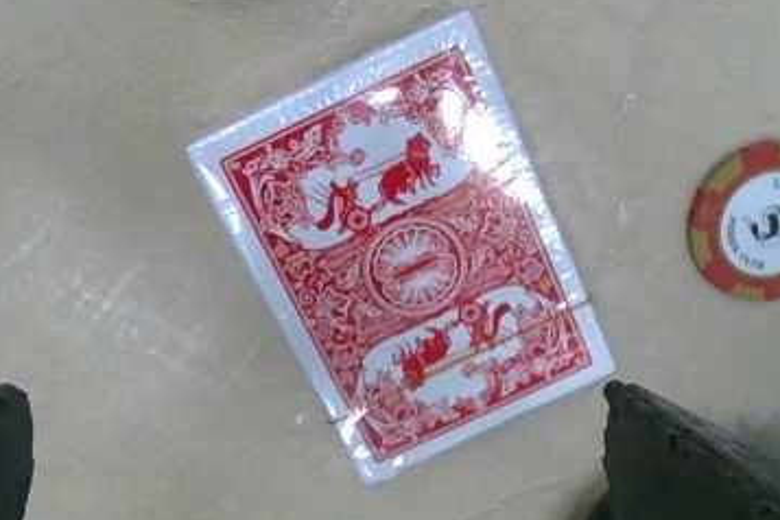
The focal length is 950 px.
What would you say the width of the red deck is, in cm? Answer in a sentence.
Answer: Side to side, the width of the red deck is about 6.7 centimetres.
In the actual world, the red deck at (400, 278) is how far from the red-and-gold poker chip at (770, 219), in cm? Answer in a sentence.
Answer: From the red deck to the red-and-gold poker chip it is 9.1 centimetres.
